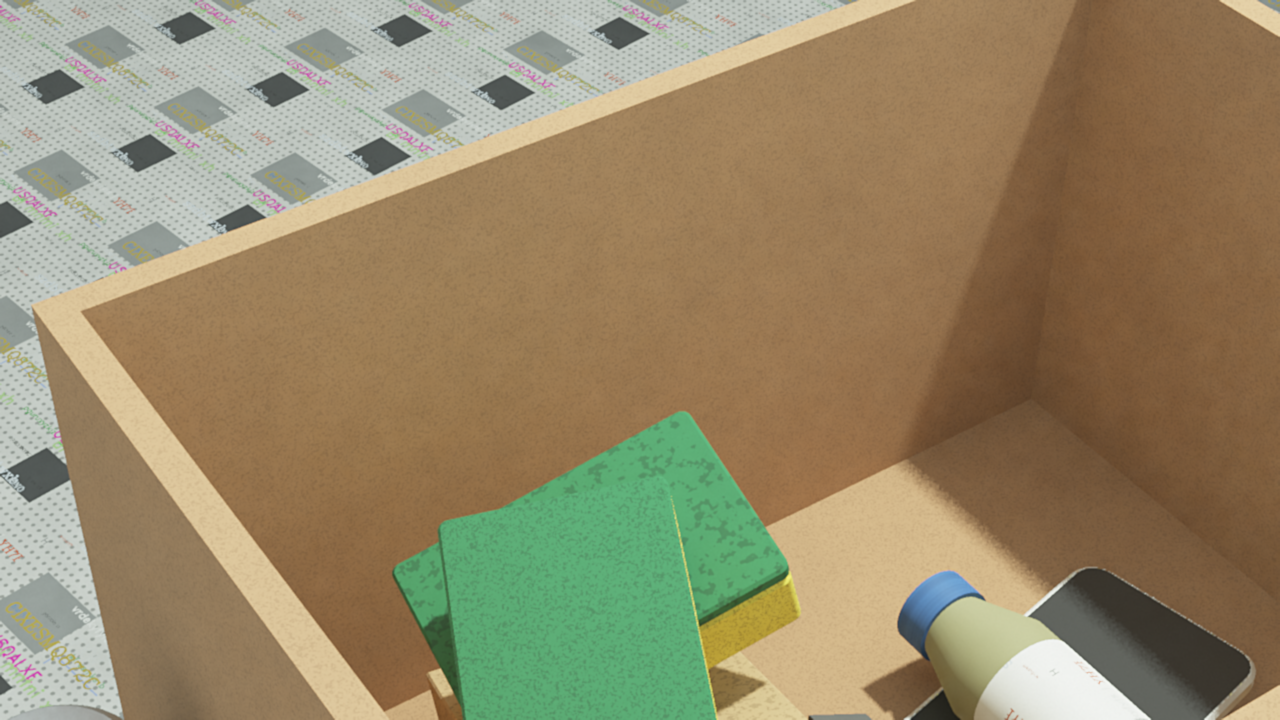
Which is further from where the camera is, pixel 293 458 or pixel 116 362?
pixel 293 458

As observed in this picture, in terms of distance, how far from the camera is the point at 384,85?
229.5 centimetres

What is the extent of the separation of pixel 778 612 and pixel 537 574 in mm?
84

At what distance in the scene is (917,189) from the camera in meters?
0.795

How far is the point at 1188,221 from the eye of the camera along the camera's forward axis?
792mm

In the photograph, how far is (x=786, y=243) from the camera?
30.29 inches

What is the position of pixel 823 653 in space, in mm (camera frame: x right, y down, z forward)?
(67, 107, 807)

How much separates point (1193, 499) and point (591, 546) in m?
0.328

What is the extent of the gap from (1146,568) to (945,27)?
8.96 inches

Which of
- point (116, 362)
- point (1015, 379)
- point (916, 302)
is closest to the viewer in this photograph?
point (116, 362)

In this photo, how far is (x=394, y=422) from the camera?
2.321ft

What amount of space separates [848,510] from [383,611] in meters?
0.202

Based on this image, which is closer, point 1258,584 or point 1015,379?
point 1258,584

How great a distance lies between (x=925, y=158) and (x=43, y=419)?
127.5 centimetres

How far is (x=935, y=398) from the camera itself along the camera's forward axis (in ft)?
2.868

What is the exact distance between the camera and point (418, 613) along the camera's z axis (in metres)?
0.651

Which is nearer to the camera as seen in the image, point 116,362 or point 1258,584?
point 116,362

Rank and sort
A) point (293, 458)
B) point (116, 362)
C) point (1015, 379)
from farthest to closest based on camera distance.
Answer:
point (1015, 379)
point (293, 458)
point (116, 362)

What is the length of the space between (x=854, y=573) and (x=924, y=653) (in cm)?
6.9

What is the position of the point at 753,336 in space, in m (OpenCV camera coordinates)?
(0.040, -0.008, 0.787)

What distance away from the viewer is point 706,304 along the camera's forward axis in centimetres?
76.3

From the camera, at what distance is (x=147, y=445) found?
57.1 centimetres

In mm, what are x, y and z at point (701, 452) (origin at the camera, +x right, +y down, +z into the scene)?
(18, 28, 664)
